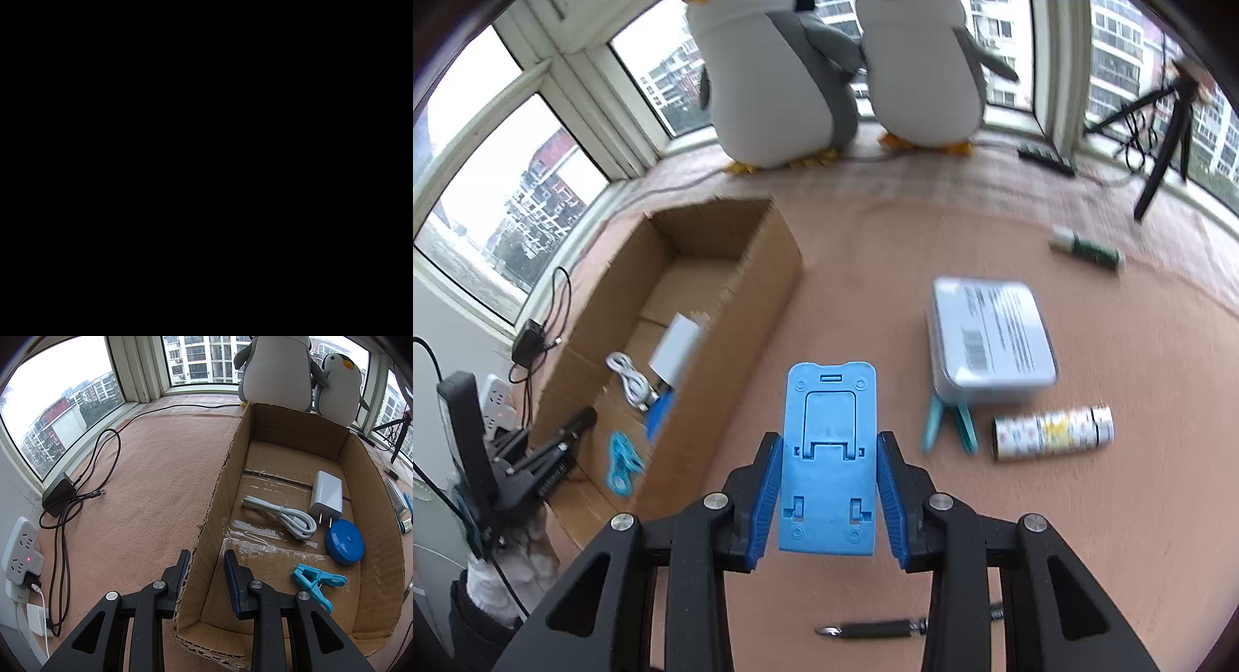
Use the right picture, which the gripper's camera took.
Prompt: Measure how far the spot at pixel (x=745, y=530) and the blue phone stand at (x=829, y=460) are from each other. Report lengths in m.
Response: 0.05 meters.

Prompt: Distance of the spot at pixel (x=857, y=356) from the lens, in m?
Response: 0.20 meters.

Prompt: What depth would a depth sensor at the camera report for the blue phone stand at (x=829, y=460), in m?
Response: 0.12 meters.

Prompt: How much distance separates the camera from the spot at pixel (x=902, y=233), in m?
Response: 0.24 meters.

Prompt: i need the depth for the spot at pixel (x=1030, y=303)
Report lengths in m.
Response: 0.16 meters.

